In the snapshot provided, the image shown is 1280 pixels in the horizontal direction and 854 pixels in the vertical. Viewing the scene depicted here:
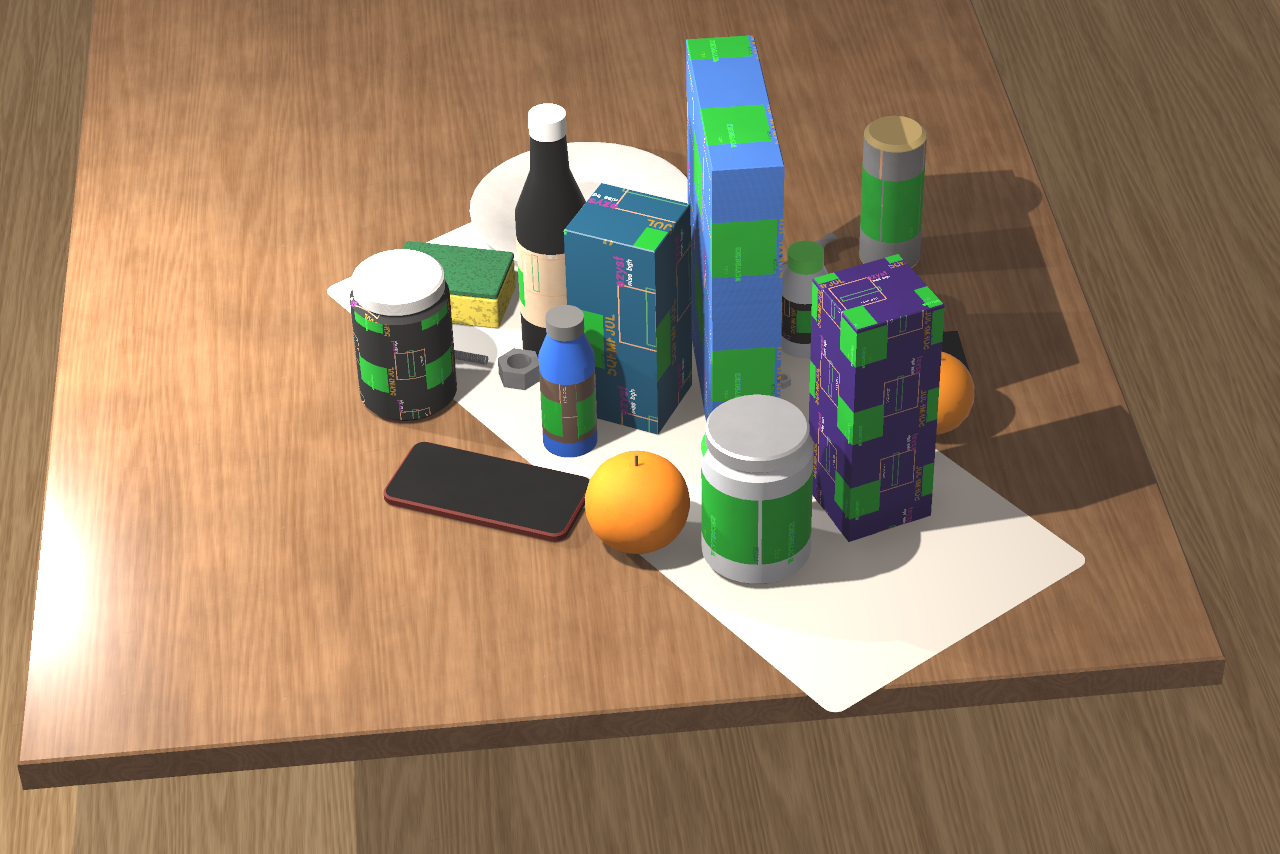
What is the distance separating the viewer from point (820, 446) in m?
2.099

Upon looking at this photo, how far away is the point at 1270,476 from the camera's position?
3.340 meters

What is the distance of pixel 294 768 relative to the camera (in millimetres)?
2992

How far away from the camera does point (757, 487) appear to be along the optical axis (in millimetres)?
1997

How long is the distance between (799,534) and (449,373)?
0.347m

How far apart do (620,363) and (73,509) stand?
44.7cm

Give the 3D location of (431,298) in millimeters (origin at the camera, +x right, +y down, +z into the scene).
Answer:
(-165, -102, 2160)

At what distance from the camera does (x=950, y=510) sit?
2.128m

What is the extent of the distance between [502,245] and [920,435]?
1.615ft

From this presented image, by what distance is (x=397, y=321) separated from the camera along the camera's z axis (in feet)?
7.076

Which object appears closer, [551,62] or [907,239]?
[907,239]

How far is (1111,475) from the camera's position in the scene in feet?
7.076

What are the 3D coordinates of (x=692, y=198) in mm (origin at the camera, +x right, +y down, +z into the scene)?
(42, -184, 2193)

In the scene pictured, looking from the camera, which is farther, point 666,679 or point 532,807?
point 532,807

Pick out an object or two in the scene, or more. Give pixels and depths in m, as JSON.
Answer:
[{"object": "can", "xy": [892, 189], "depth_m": 2.309}]

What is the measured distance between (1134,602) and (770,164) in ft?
1.402

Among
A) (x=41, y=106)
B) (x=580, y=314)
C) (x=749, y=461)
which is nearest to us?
(x=749, y=461)

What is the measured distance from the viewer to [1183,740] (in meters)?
2.999
